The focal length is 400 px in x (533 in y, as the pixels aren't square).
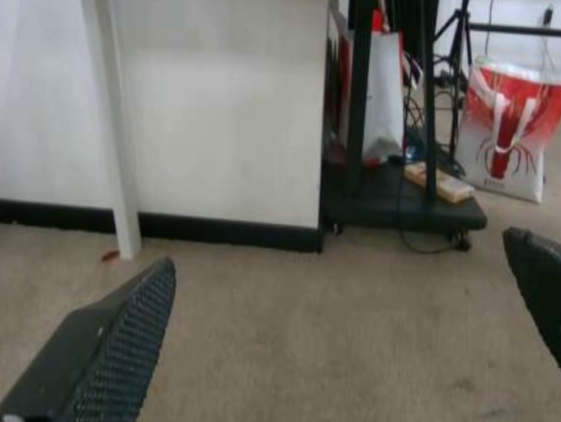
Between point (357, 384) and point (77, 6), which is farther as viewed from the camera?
point (77, 6)

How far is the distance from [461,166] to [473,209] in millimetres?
358

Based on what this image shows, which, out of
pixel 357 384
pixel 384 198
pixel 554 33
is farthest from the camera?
pixel 554 33

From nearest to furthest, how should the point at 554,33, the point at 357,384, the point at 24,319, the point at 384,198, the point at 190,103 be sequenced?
the point at 357,384, the point at 24,319, the point at 190,103, the point at 384,198, the point at 554,33

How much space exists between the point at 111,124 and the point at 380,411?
2.097 feet

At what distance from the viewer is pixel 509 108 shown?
1.17 meters

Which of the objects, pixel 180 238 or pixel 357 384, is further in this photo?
pixel 180 238

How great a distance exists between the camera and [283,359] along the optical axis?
2.230 feet

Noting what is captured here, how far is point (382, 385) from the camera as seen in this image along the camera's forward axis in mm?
633

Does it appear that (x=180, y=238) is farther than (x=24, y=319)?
Yes

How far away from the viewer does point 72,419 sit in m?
0.07

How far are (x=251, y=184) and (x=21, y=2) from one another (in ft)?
1.80

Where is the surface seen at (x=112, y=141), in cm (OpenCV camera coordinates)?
(-33.5, -10.3, 82.1)

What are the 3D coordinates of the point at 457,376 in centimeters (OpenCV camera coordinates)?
(29.8, 20.8, 64.6)

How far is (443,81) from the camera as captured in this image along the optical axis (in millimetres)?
2650

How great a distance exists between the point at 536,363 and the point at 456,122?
831 millimetres

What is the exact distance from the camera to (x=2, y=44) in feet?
2.91

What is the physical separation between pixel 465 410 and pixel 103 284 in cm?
70.7

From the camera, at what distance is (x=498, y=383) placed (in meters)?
0.63

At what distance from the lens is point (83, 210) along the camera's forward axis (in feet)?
3.23

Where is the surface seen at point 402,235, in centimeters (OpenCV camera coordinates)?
(32.0, 4.8, 102.2)

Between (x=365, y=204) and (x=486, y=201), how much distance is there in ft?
1.63

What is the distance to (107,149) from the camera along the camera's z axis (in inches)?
32.63
